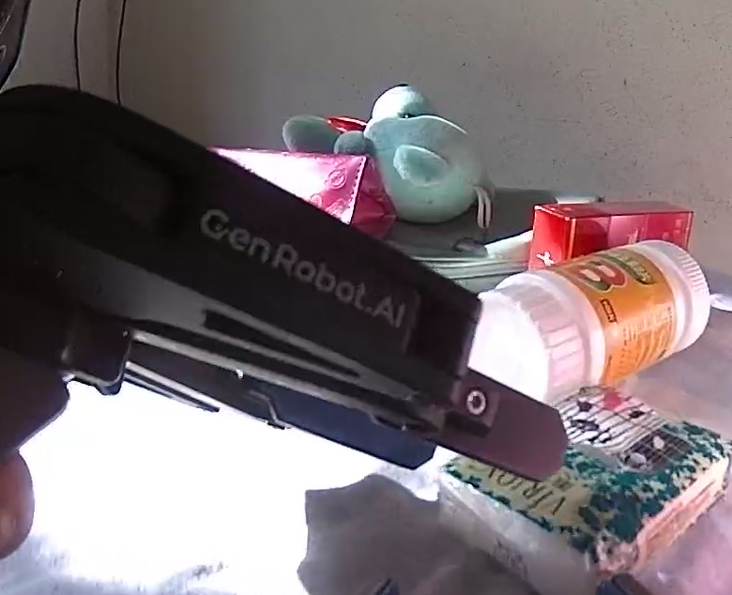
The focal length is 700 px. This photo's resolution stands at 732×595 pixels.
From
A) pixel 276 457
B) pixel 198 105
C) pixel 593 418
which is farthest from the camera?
pixel 198 105

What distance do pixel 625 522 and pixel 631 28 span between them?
0.364 m

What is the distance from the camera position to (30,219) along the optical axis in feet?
0.285

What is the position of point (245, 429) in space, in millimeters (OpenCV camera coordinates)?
(-44, 46, 247)

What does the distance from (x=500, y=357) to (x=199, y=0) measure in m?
0.601

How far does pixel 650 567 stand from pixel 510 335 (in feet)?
0.296

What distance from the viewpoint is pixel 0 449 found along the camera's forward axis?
11.7 cm

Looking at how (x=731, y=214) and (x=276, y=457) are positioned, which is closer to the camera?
(x=276, y=457)

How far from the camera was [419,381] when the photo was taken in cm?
10.7

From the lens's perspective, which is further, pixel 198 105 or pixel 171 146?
pixel 198 105

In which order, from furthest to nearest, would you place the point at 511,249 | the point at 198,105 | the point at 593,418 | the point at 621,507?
the point at 198,105 > the point at 511,249 > the point at 593,418 > the point at 621,507

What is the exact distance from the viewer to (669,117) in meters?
0.415

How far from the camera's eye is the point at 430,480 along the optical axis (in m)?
0.216

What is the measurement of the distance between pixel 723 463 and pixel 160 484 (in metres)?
0.178

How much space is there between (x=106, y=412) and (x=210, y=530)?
89 mm

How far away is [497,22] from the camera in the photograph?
1.568 ft

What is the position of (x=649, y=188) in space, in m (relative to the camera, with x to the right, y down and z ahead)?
(0.186, -0.079, 0.440)

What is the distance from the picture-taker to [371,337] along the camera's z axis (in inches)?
4.06

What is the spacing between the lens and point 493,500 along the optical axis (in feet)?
0.561

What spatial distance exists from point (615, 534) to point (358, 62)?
0.494 m

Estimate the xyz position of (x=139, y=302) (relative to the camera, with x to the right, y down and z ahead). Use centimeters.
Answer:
(-3.4, 0.0, 10.1)

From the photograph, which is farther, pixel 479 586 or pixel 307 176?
pixel 307 176

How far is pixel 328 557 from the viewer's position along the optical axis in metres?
0.185
